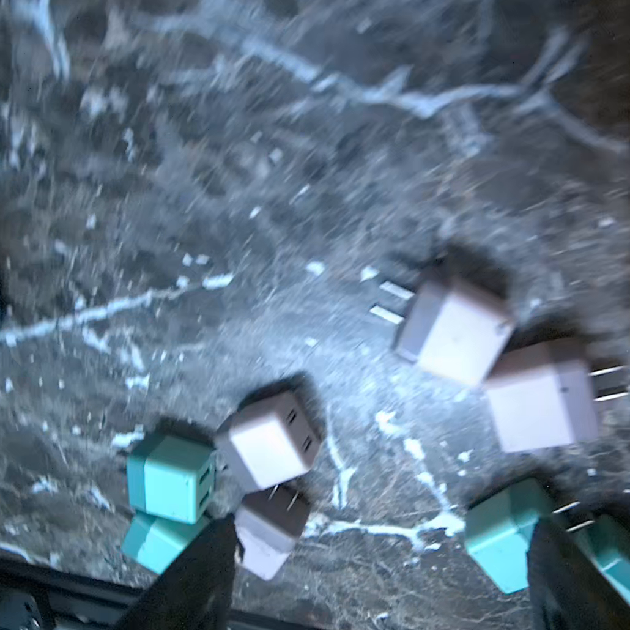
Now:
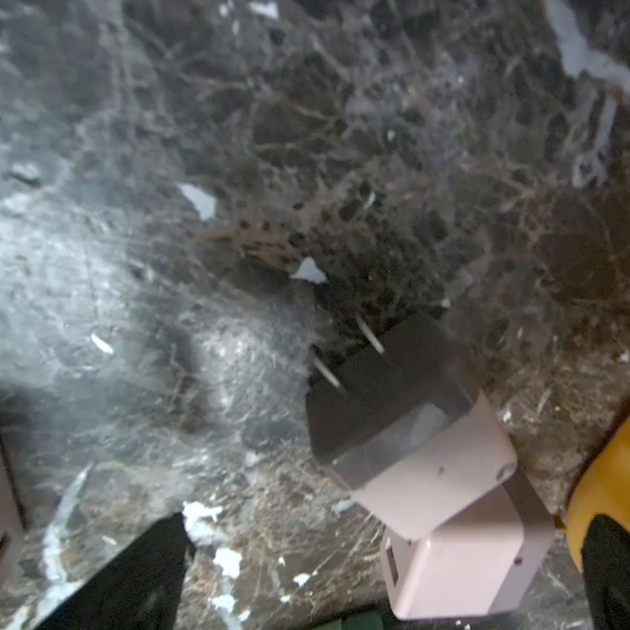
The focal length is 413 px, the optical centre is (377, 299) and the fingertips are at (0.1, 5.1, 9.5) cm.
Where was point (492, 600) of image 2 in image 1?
[568, 427]
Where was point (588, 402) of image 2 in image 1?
[602, 266]
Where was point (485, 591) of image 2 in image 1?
[555, 419]
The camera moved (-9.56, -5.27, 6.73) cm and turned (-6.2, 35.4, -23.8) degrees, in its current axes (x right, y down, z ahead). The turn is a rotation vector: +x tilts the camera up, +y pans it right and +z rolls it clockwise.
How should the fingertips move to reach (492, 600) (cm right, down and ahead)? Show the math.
Match in image 1: (568, 427)
Lens distortion: small
Corrected for the turn = (568, 427) rotated by (6.2, -35.4, 23.8) degrees = (252, 384)
Shift in x = 252 − 492 = -240 px
Pixels from centre = 252 − 377 = -125 px
Depth = (focal length × move right − pixels from centre × move ahead) ÷ shift = (413 × (-9.56) − (-125) × 6.73) ÷ (-240) = (-3948.28 − (-841.25)) ÷ (-240) = -3107.03 ÷ (-240) = 12.9 cm
Right of the camera ≈ 3.6 cm
Down from the camera ≈ 8.8 cm
Offset = (right, down, depth) − fingertips = (3.6, 8.8, 12.9) − (0.1, 5.1, 9.5) = (3.5, 3.7, 3.4) cm
If I closed now, would that point be between the fingertips? no
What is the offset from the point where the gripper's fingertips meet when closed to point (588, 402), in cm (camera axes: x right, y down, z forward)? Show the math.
Match in image 1: (602, 266)
Lens distortion: small
Corrected for the turn = (602, 266) rotated by (6.2, -35.4, 23.8) degrees = (338, 261)
Shift in x = 338 − 588 = -250 px
Pixels from centre = 338 − 377 = -39 px
Depth = (focal length × move right − pixels from centre × move ahead) ÷ shift = (413 × (-9.56) − (-39) × 6.73) ÷ (-250) = (-3948.28 − (-262.47)) ÷ (-250) = -3685.81 ÷ (-250) = 14.7 cm
Right of the camera ≈ 7.5 cm
Down from the camera ≈ 3.4 cm
Offset = (right, down, depth) − fingertips = (7.5, 3.4, 14.7) − (0.1, 5.1, 9.5) = (7.4, -1.7, 5.2) cm
If I closed now, would that point be between the fingertips? no
